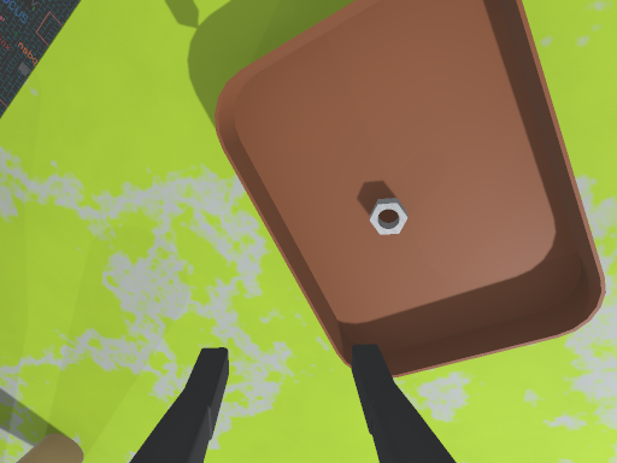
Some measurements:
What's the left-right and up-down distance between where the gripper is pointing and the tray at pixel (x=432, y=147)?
That's 8.1 centimetres right and 7.5 centimetres up.
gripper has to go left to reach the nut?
No
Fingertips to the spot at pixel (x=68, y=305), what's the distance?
roughly 26.6 centimetres
